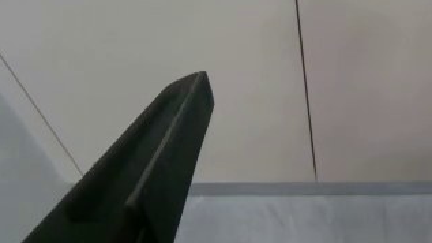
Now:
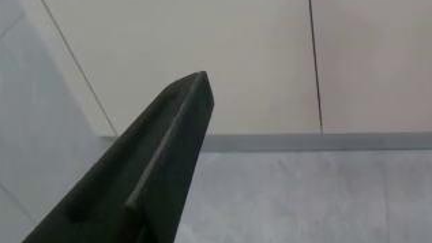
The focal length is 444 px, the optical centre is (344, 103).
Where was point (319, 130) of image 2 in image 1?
[313, 178]
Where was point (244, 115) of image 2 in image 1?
[229, 163]
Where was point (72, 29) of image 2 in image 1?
[28, 75]
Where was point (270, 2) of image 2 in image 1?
[255, 47]
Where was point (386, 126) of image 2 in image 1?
[388, 174]
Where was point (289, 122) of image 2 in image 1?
[280, 170]
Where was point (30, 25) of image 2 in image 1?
out of view
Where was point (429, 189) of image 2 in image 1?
out of view
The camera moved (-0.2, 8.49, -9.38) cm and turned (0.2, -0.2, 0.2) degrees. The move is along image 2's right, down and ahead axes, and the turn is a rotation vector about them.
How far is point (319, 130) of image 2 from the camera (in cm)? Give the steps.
Match in image 1: (313, 178)
Lens distortion: small
Corrected for the turn = (313, 178) rotated by (-0.2, 0.2, -0.2) degrees = (315, 180)
Disparity in y = 180 - 130 = 50 px
Pixels from centre = 180 - 103 = 77 px
Depth = (focal length * move down - pixels from centre * move ahead) / disparity = (444 * 8.49 - 77 * (-9.38)) / 50 = (3769.56 - (-722.26)) / 50 = 4491.82 / 50 = 89.8 cm
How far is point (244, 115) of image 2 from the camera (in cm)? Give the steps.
Match in image 1: (229, 163)
Lens distortion: small
Corrected for the turn = (229, 163) rotated by (-0.2, 0.2, -0.2) degrees = (231, 165)
Disparity in y = 165 - 115 = 50 px
Pixels from centre = 165 - 103 = 62 px
Depth = (focal length * move down - pixels from centre * move ahead) / disparity = (444 * 8.49 - 62 * (-9.38)) / 50 = (3769.56 - (-581.56)) / 50 = 4351.12 / 50 = 87.0 cm
